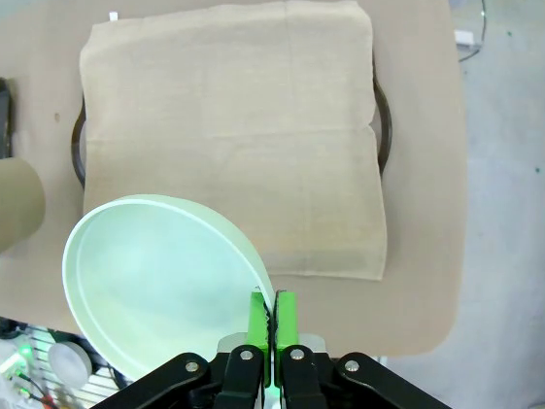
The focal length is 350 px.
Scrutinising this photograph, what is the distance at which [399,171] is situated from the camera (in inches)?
16.78

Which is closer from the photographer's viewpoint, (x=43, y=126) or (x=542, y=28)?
(x=43, y=126)

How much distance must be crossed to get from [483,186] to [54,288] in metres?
1.480

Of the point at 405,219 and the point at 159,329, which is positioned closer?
the point at 159,329

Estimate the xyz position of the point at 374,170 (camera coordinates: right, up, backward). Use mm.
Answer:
(121, 41, -407)

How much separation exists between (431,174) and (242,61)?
0.281 metres

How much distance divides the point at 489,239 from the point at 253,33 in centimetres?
134.4

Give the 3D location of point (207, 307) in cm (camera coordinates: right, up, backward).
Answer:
(-3.4, -5.4, -17.8)

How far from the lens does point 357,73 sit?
0.403m

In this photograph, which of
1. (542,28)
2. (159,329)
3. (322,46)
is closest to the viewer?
(159,329)

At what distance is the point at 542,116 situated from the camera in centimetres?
121.1

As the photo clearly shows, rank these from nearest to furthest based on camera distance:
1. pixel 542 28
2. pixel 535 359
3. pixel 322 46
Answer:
pixel 322 46 < pixel 542 28 < pixel 535 359

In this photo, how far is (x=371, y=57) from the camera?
39.7 centimetres

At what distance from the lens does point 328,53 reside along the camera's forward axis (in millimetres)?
406

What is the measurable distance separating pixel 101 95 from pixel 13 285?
393mm

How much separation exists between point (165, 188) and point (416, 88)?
35.4cm

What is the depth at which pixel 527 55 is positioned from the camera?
1.190 metres

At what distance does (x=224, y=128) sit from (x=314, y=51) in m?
0.149

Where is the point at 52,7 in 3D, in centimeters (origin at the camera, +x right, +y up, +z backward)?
(-37.6, 34.4, -45.6)

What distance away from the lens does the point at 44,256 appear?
0.499 metres

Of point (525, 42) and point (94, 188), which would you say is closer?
point (94, 188)

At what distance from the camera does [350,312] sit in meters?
0.450

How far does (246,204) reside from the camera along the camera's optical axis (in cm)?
43.9
